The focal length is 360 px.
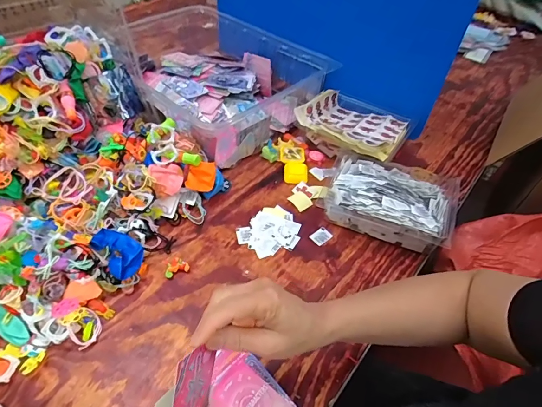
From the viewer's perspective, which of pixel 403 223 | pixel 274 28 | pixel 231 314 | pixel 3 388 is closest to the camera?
pixel 231 314

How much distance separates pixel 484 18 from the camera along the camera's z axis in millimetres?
1194

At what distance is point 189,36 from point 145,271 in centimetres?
76.7

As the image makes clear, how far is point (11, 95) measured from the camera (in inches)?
22.36

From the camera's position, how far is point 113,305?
1.665 ft

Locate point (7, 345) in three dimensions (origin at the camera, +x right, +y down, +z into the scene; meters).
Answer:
(-0.331, 0.179, 0.458)

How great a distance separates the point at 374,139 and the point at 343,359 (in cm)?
39.2

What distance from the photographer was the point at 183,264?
54.4 cm

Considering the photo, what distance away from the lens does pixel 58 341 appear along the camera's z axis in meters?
0.453

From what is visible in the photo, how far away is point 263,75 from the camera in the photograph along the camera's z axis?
33.82 inches

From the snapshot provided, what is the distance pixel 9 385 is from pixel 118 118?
0.420 metres

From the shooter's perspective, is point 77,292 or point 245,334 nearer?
point 245,334

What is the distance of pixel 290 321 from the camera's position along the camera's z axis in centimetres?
33.2

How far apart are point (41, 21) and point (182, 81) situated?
14.00 inches

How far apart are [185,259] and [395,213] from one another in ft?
1.076

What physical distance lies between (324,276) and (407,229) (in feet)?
0.469

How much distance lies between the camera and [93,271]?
518 mm

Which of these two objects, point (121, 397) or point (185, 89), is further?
point (185, 89)

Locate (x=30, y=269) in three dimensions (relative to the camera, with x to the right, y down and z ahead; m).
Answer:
(-0.312, 0.086, 0.472)

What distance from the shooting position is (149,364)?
1.499 ft

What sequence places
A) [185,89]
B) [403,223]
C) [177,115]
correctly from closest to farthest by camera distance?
[403,223] < [177,115] < [185,89]

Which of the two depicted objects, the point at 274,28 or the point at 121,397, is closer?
the point at 121,397

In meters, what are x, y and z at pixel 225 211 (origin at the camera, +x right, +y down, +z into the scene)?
(-0.079, 0.013, 0.632)
